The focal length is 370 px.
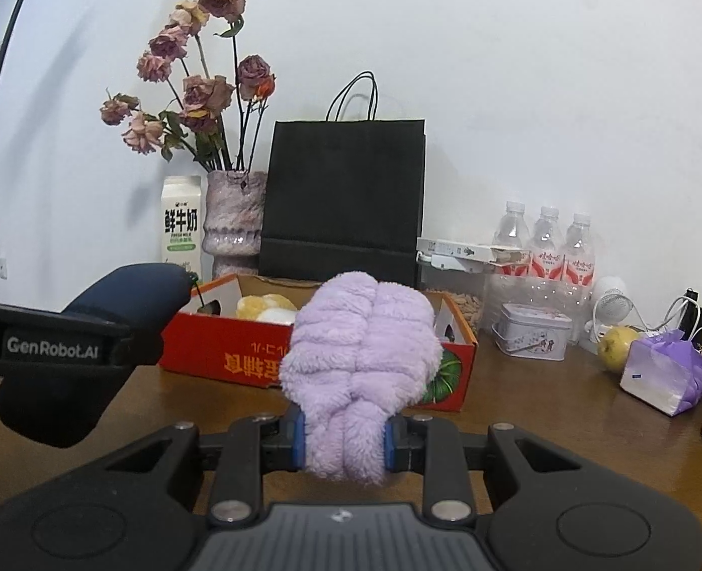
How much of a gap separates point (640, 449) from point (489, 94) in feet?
1.96

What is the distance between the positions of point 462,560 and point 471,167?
0.65 m

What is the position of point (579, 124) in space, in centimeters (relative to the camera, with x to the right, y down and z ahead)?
(41.3, -30.0, 54.1)

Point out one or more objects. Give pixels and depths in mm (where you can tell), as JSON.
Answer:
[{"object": "lilac packet", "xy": [664, 370]}, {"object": "blue case", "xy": [137, 294], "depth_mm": 183}, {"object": "pear", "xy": [616, 346], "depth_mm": 429}, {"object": "small tin", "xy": [532, 329], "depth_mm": 494}]

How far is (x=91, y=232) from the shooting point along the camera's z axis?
34.31 inches

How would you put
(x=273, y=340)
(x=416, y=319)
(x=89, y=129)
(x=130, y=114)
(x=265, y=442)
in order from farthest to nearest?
(x=89, y=129), (x=130, y=114), (x=273, y=340), (x=416, y=319), (x=265, y=442)

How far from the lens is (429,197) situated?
642mm

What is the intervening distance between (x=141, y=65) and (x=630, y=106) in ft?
2.98

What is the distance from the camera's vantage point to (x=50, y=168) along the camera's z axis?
89.6 centimetres

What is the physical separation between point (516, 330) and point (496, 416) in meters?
0.20

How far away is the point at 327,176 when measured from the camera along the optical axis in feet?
1.88

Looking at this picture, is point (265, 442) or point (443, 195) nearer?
point (265, 442)

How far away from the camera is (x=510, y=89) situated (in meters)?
0.57

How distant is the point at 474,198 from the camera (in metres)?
0.62

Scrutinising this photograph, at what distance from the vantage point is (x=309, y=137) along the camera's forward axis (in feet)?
1.88

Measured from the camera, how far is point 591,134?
53.8 cm

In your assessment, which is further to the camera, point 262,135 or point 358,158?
point 262,135

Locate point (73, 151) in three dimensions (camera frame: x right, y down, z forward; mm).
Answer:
(-834, -428, 852)
